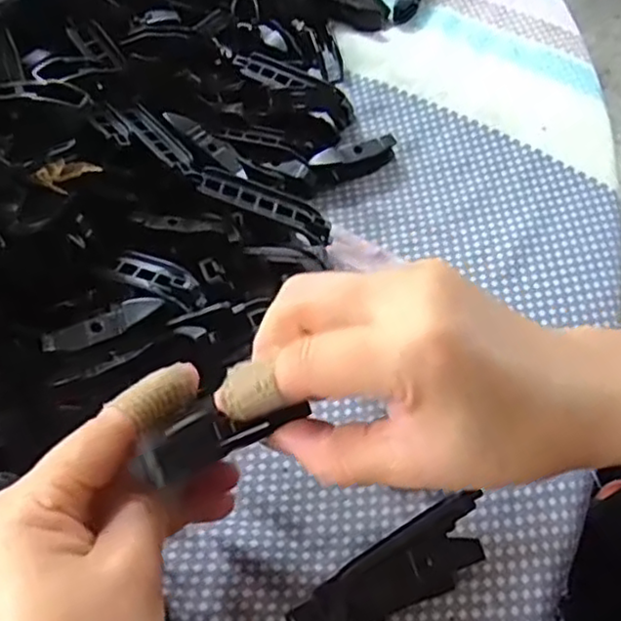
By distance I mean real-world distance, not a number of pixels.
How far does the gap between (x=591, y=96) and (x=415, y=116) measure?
108 mm

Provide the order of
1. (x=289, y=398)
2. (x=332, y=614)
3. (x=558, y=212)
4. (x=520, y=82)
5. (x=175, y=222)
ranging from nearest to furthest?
(x=289, y=398) < (x=332, y=614) < (x=175, y=222) < (x=558, y=212) < (x=520, y=82)

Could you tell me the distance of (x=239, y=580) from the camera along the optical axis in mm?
270

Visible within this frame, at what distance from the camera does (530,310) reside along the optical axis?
1.058 ft

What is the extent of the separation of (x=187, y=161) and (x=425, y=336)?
0.179m

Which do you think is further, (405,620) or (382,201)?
(382,201)

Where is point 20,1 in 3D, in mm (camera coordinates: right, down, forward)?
(-148, -158, 341)

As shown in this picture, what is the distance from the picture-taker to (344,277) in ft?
0.699

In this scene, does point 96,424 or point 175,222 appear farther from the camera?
point 175,222

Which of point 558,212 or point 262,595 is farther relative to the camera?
point 558,212

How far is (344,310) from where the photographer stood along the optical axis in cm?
20.9

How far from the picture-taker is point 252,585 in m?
0.268

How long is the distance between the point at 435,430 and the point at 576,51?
0.323 meters

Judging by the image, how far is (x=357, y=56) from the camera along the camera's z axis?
0.419 meters

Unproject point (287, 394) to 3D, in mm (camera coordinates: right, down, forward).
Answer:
(-7, 26, 207)

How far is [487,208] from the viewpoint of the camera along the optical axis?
35.6 cm

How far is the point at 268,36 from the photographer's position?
0.415 meters

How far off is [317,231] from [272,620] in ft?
0.567

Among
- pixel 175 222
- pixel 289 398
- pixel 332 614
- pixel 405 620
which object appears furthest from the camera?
pixel 175 222

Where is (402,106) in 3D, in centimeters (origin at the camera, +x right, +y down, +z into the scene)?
(5.5, -12.2, 39.6)

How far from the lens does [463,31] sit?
428mm

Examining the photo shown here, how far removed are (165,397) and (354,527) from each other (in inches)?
3.97

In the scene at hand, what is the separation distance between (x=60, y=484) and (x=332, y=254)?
0.182 m
